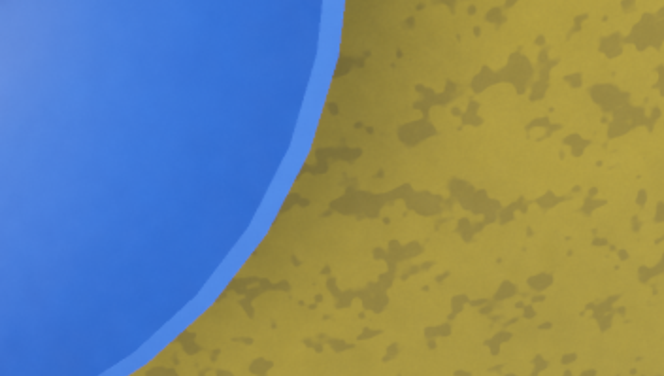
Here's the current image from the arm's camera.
the spot at <525, 155> distance from lens: 8.8 inches.
distance from camera to the spot at <368, 17>: 8.0 inches.
camera range to the spot at <417, 148>: 8.6 inches.
the spot at <415, 131> distance from viewpoint: 8.6 inches.
the spot at <415, 131> → the spot at <525, 155> length: 1.0 inches.
true distance the spot at <417, 148> to the spot at <368, 17>: 1.2 inches.
